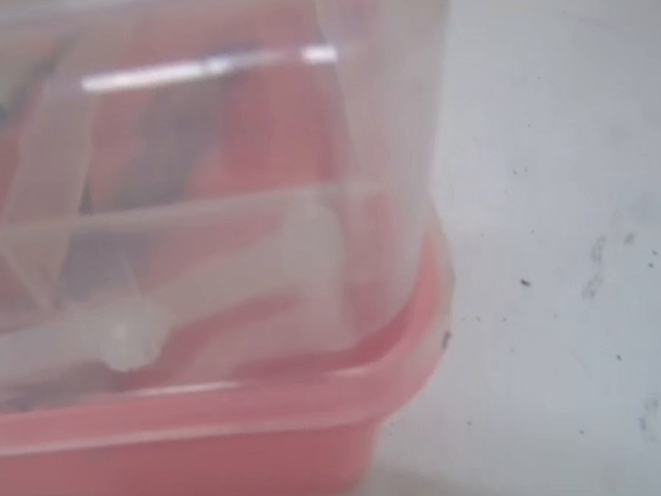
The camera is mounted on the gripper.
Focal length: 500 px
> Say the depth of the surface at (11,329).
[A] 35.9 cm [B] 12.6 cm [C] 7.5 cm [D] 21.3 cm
C
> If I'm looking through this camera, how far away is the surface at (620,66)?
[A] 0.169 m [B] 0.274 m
B
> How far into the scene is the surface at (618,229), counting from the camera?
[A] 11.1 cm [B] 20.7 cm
B
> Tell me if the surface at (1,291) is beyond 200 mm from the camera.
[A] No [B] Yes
A
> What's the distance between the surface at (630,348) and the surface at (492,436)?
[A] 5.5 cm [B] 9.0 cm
A
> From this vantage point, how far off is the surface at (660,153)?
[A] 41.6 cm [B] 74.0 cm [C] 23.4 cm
C
